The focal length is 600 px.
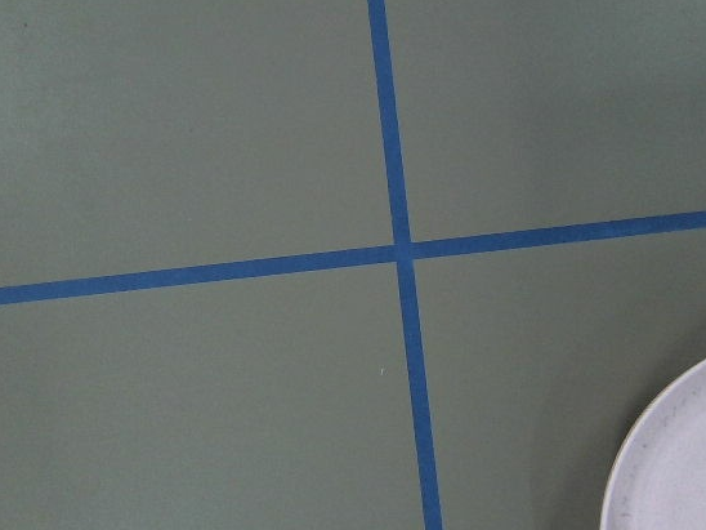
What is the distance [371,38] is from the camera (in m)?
0.36

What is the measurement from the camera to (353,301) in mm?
349

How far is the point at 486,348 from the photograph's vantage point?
34.5cm

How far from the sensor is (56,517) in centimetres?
34.9

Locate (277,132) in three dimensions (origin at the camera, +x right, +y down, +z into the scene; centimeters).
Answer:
(-4.4, -7.8, 35.5)

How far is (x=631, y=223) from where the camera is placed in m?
0.34

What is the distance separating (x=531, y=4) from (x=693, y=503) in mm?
303

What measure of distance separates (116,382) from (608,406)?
0.939 feet

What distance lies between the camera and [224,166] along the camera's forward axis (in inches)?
13.98

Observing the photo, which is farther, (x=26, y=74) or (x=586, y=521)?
(x=26, y=74)

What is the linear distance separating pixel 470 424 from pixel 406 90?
0.651 ft

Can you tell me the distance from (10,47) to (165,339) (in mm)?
198

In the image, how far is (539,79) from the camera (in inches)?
13.83

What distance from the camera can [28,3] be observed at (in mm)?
364

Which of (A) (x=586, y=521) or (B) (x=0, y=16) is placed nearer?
(A) (x=586, y=521)

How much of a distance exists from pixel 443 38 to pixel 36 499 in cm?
36.0

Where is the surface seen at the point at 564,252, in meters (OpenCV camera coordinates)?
(0.123, -0.007, 0.346)

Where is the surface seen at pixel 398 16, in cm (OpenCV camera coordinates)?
(2.7, -14.7, 35.6)

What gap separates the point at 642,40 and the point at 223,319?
0.29m

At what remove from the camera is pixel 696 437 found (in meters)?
0.33
